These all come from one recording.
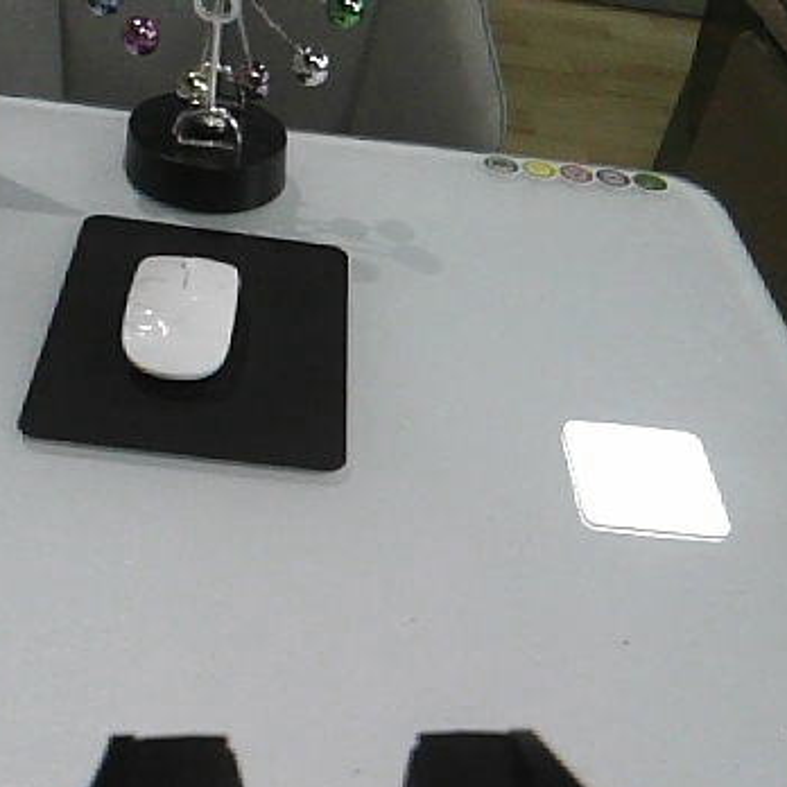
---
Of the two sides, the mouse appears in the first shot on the left.
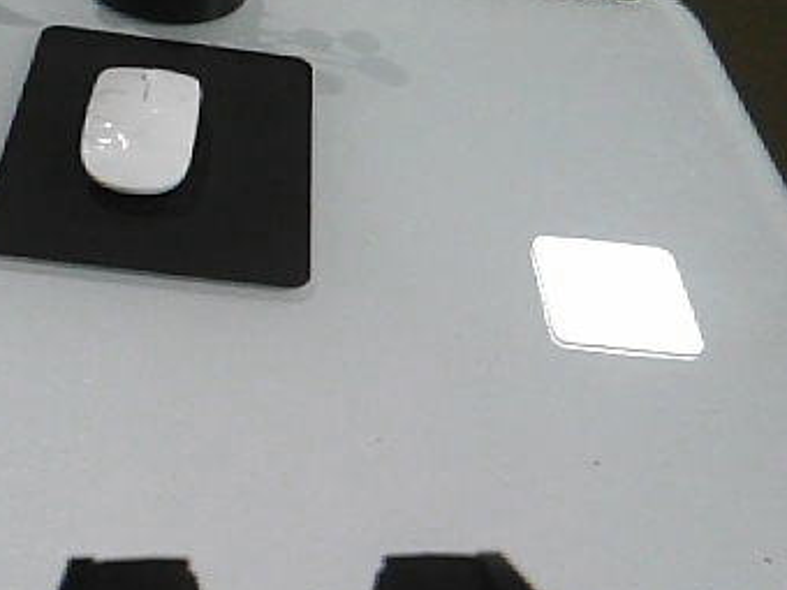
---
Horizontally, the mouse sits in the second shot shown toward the left.
